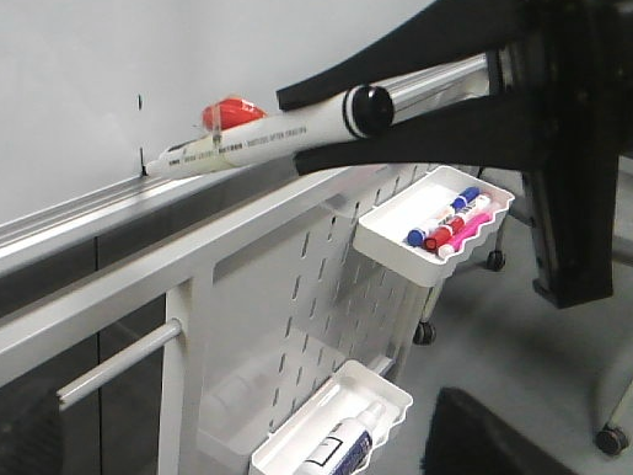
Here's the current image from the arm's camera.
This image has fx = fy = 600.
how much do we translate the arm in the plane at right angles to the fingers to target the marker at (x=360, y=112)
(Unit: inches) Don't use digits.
One inch to the right, then two inches up

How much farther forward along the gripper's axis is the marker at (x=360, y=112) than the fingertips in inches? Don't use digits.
Three inches

